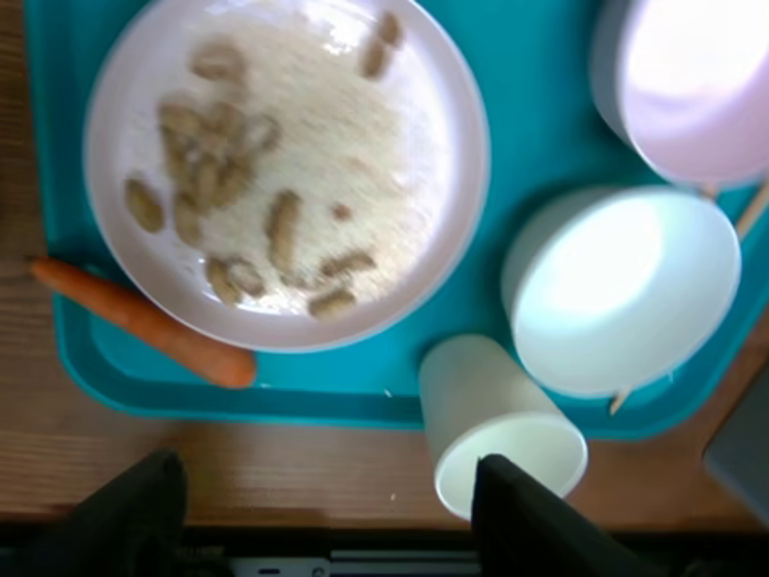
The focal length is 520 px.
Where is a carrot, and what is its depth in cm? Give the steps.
Location: (218, 361)
Edges: (30, 264), (254, 379)
Apparent size = √((254 − 30)² + (379 − 264)²) = 252 px
True size ≈ 12.4 cm
Distance from the camera = focal length × true size / apparent size = 520 × 12.4 / 252 = 25.6 cm
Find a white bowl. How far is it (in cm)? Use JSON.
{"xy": [620, 281], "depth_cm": 31.1}
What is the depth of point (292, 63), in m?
0.229
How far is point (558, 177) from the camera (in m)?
0.277
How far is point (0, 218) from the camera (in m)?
0.258
